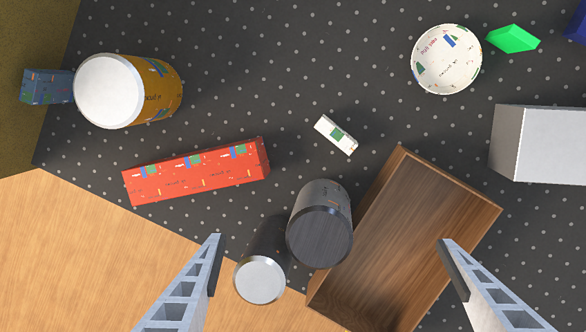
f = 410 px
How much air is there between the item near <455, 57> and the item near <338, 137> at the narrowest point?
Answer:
9.3 centimetres
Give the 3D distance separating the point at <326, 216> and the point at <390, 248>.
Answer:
16.3 centimetres
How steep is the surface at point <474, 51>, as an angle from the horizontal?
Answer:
65°
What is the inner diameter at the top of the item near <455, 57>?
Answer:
7.2 centimetres
